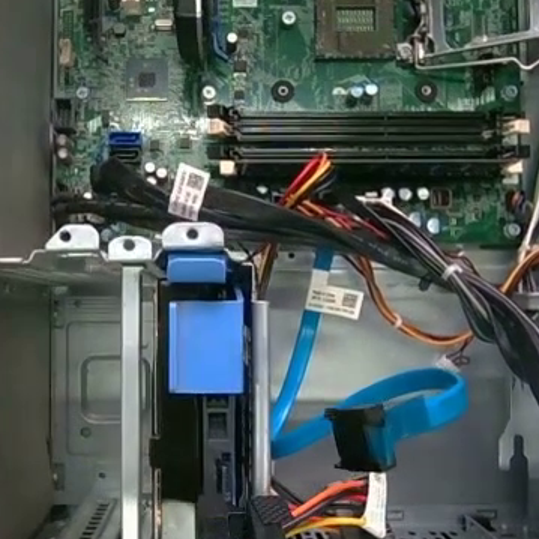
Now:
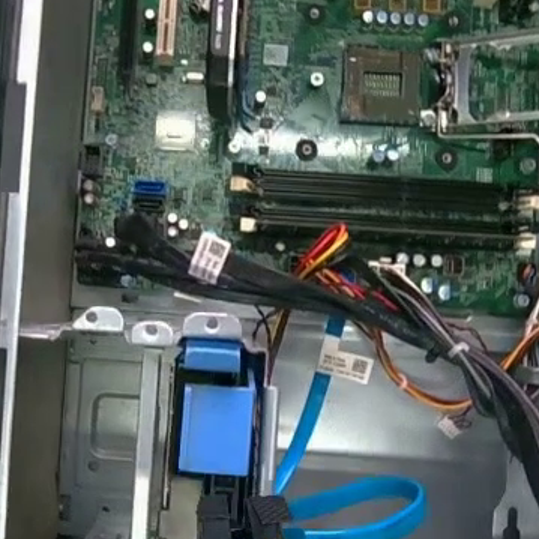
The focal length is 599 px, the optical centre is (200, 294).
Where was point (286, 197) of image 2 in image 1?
[264, 139]
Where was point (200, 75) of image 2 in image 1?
[169, 22]
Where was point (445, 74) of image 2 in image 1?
[418, 4]
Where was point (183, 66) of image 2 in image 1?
[151, 14]
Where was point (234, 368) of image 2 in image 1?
[220, 279]
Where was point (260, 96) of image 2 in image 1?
[232, 38]
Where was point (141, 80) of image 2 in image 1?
[109, 31]
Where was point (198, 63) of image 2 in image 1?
[166, 10]
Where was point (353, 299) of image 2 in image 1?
[340, 229]
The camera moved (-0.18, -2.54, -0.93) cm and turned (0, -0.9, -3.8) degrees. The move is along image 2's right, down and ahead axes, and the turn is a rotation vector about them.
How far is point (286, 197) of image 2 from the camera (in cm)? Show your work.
In image 1: (264, 139)
Lens distortion: small
Without the rotation = (264, 139) rotated by (0, 0.9, 3.8) degrees = (284, 144)
Parallax in y = 144 - 197 = -53 px
Pixels from centre = 144 - 294 = -150 px
Depth = (focal length * move down - pixels from centre * move ahead) / parallax = (599 * (-2.54) - (-150) * (-0.93)) / (-53) = (-1521.46 - 139.5) / (-53) = -1660.96 / (-53) = 31.3 cm
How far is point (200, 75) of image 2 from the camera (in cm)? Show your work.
In image 1: (169, 22)
Lens distortion: small
Without the rotation = (169, 22) rotated by (0, 0.9, 3.8) degrees = (197, 21)
Parallax in y = 21 - 75 = -54 px
Pixels from centre = 21 - 294 = -273 px
Depth = (focal length * move down - pixels from centre * move ahead) / parallax = (599 * (-2.54) - (-273) * (-0.93)) / (-54) = (-1521.46 - 253.89) / (-54) = -1775.35 / (-54) = 32.9 cm
